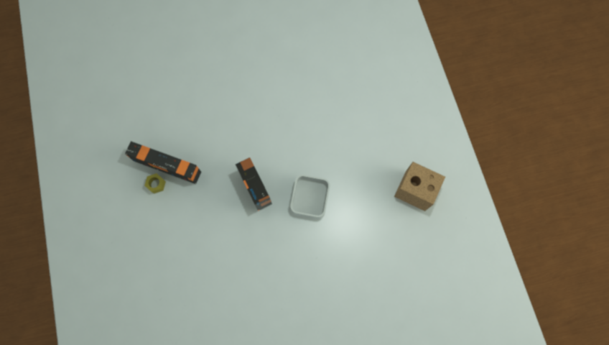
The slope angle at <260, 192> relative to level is 0 degrees.
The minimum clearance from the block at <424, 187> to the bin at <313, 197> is 0.123 metres.
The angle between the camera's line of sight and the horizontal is 74 degrees.
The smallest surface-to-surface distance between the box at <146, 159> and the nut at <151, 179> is 0.009 metres.
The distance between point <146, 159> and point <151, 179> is 0.048 metres.
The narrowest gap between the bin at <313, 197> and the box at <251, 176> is 0.036 metres.
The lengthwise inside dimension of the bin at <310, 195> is 0.068 metres.
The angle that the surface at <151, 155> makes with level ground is 0 degrees.
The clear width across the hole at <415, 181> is 0.019 metres.
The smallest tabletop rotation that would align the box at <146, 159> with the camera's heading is 69 degrees.
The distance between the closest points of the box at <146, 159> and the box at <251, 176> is 0.073 metres.
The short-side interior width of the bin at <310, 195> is 0.059 metres.
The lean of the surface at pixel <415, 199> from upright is 1 degree.
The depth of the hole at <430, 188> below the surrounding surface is 0.006 metres.
